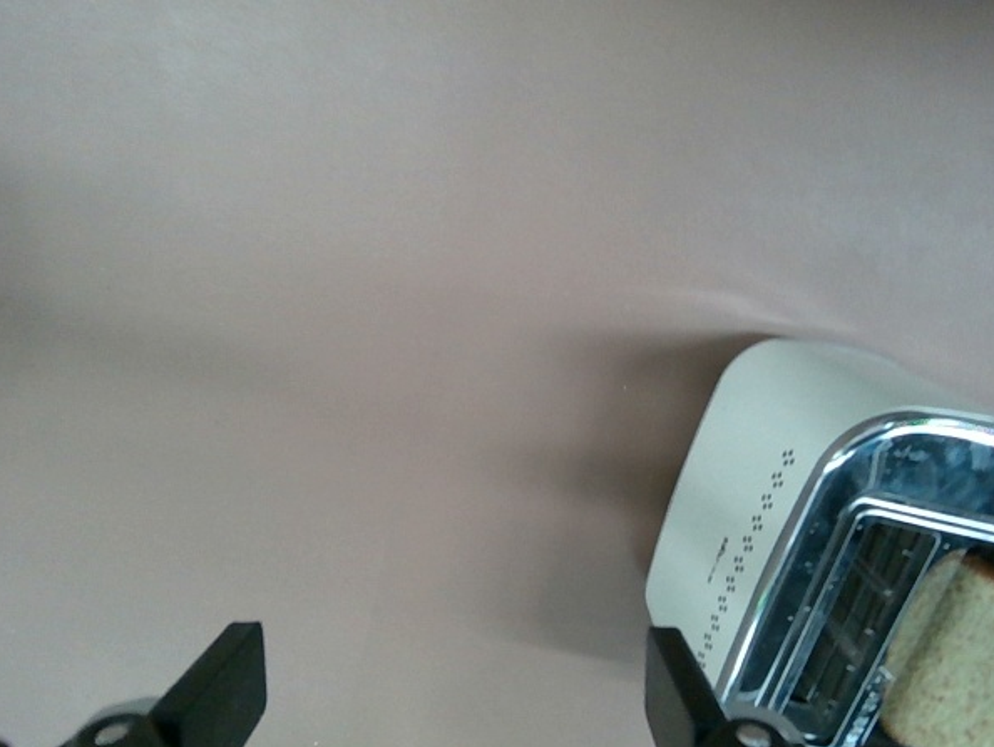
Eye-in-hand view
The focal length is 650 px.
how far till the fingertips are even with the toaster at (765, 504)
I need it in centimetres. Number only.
18.1
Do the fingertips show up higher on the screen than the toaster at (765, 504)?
no
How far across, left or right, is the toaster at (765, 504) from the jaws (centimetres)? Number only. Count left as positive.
-15.3
